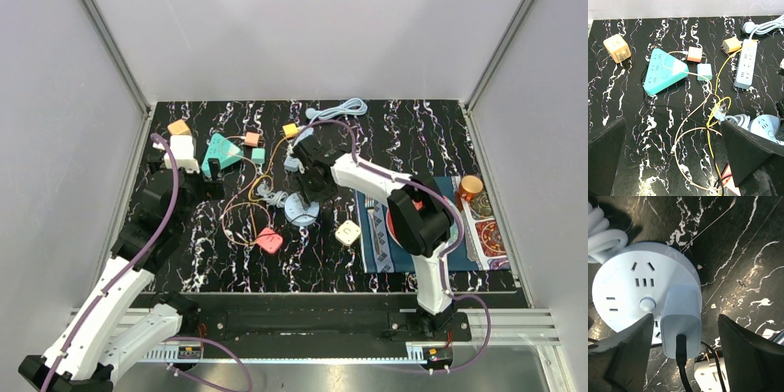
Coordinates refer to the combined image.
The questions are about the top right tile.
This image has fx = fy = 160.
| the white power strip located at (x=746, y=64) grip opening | 47 millimeters. |
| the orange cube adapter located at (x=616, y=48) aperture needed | 63 millimeters. |
